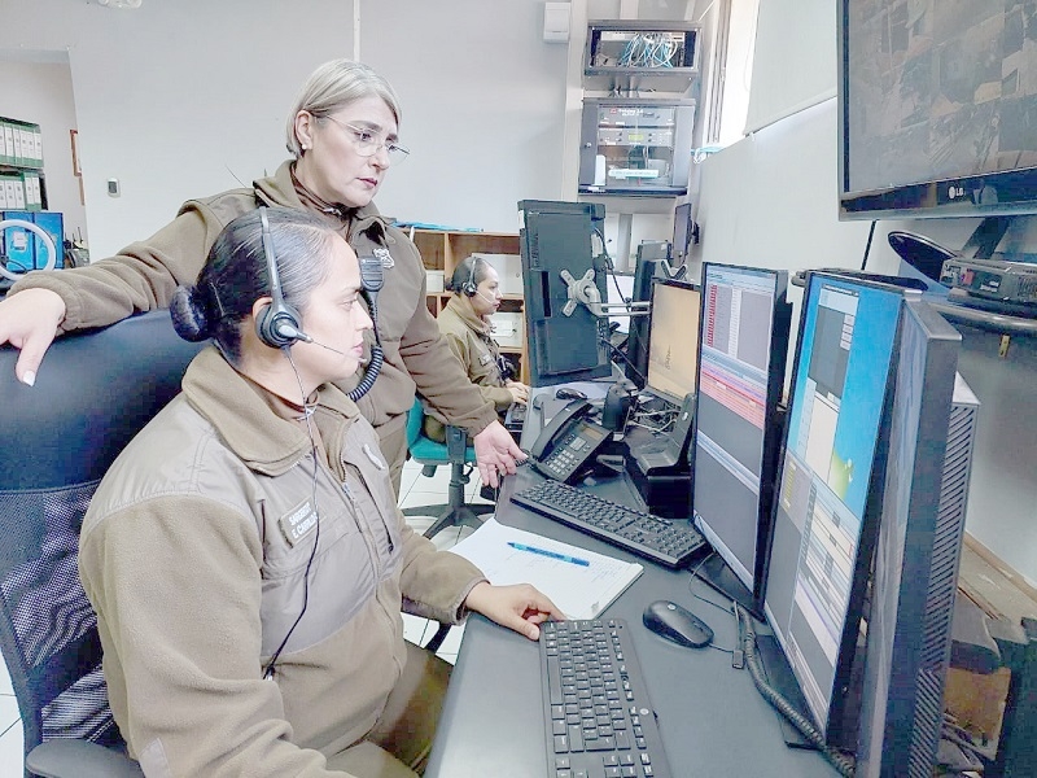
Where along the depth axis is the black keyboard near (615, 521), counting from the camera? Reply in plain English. The range from the camera to the black keyboard near (615, 521) is 129.0 centimetres.
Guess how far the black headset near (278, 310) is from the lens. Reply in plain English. The picture puts the black headset near (278, 310) at a depth of 96.5 centimetres.
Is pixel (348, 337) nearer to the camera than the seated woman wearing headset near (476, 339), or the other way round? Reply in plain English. Weighing the seated woman wearing headset near (476, 339) against pixel (348, 337) for camera distance, the nearer is pixel (348, 337).
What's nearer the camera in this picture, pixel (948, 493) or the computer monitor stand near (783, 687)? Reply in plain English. From the camera's viewpoint, the closer of pixel (948, 493) and the computer monitor stand near (783, 687) is pixel (948, 493).
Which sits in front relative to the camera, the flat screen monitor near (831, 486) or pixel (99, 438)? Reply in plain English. Weighing the flat screen monitor near (831, 486) against pixel (99, 438) for camera distance, the nearer is the flat screen monitor near (831, 486).
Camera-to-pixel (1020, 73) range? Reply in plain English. The camera is separated from pixel (1020, 73) by 83.8 centimetres.
